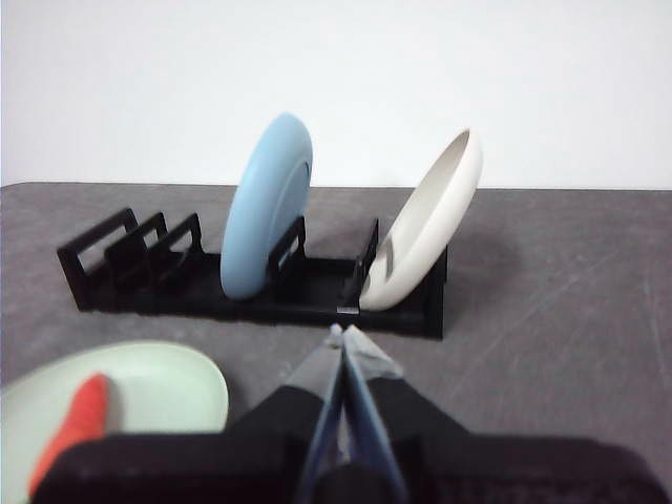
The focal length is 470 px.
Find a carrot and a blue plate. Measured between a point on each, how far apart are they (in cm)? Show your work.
Carrot: at (82, 424), depth ≈ 34.0 cm
Blue plate: at (271, 193), depth ≈ 40.8 cm
Difference in the image plane ≈ 21.4 cm
Depth difference = 40.8 - 34.0 = 6.8 cm
Straight-line distance = √(difference in the image plane² + depth difference²) = √(21.4² + 6.8²) = 22.5 cm
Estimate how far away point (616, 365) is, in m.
0.398
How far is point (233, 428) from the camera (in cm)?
8.1
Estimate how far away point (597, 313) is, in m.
0.461
